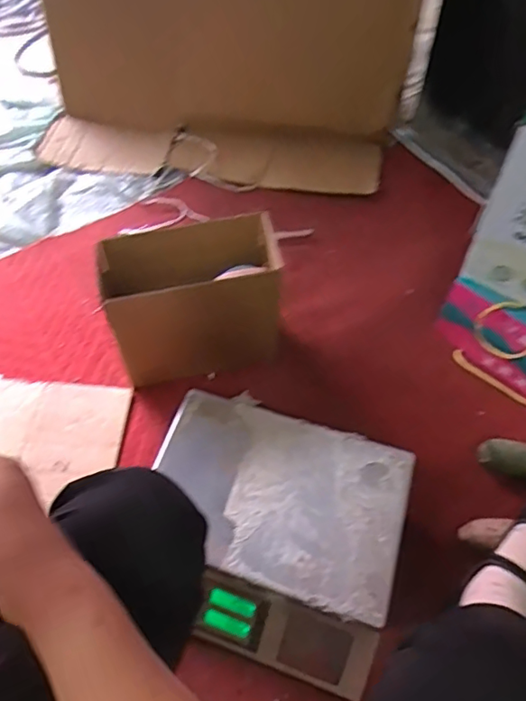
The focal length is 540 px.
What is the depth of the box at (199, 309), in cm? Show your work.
Edge pixels: (99, 297), (283, 263)
True size ~ 30.6 cm
Apparent size = sqrt((283 - 99)**2 + (297 - 263)**2) = 187 px
Distance = focal length * true size / apparent size = 540 * 30.6 / 187 = 88.4 cm
